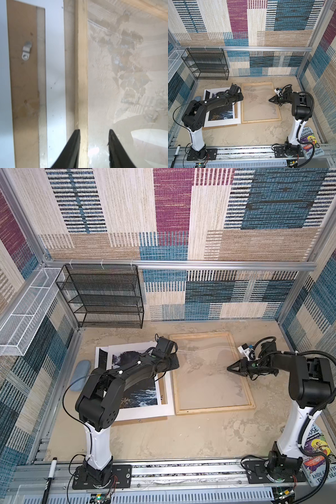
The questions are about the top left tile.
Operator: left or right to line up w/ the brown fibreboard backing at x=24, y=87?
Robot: Left.
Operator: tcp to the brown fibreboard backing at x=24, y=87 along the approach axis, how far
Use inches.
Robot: 1.6 inches.
